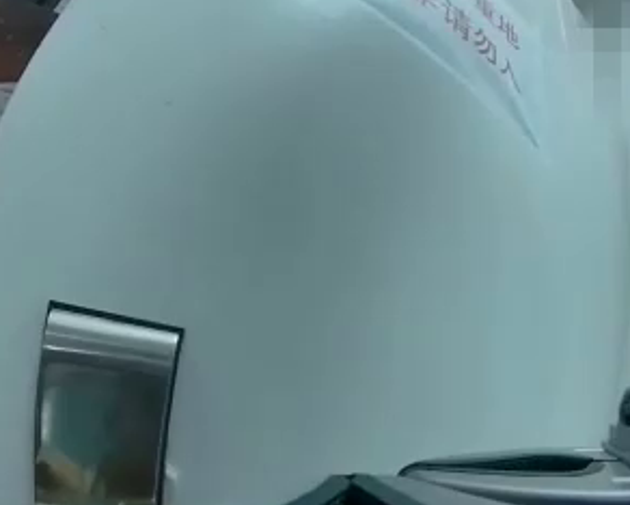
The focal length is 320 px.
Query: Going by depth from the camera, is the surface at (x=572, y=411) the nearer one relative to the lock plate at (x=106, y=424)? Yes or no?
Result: no
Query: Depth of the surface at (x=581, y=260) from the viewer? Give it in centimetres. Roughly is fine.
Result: approx. 41 cm
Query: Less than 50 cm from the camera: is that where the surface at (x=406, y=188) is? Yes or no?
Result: yes
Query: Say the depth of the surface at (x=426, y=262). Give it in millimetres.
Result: approx. 255 mm
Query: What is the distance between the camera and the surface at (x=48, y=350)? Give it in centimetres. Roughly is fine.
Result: approx. 13 cm
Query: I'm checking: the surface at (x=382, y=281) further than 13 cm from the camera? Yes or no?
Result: yes
